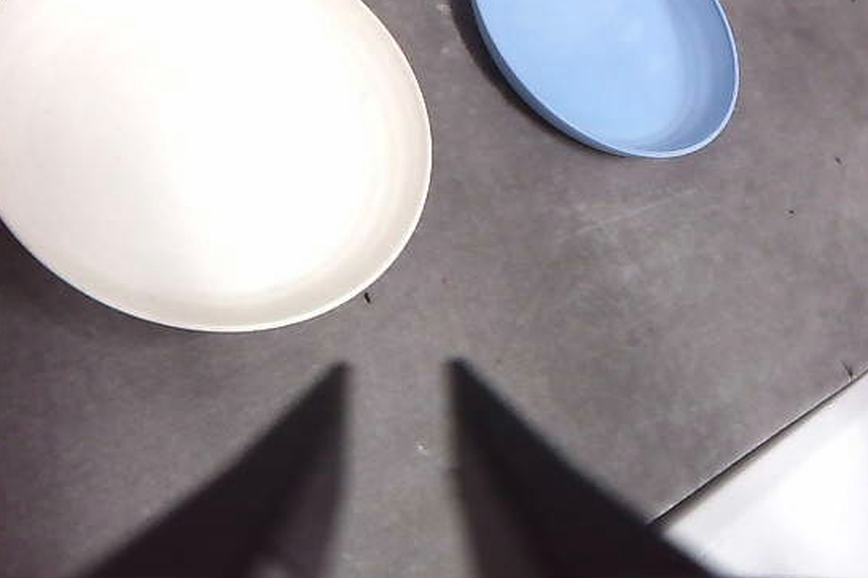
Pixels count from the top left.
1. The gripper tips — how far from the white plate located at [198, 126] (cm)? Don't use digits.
twenty-five centimetres
